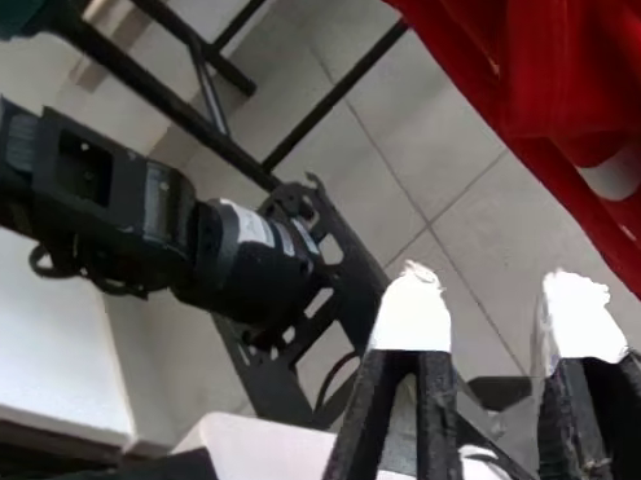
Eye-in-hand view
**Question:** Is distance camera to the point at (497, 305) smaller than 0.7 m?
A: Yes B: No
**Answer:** B

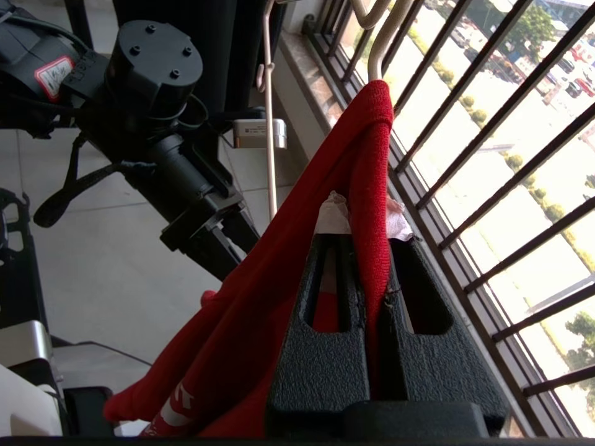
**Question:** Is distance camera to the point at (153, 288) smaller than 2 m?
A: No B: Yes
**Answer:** B

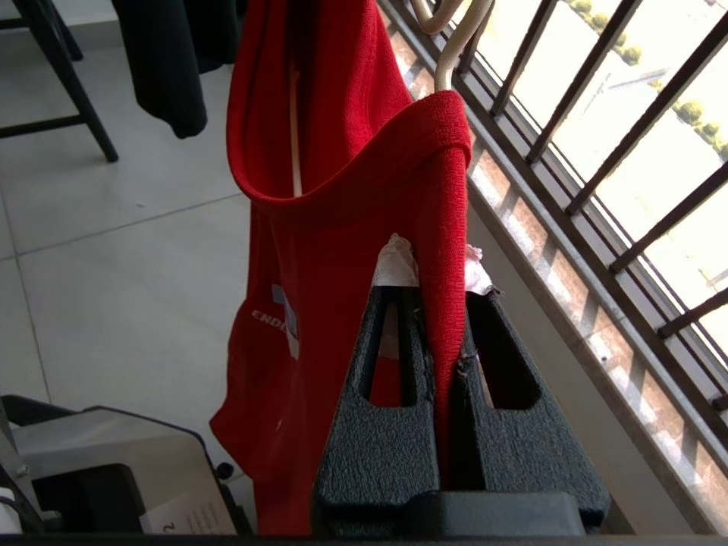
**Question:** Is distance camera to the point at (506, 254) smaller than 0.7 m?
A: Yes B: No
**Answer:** B

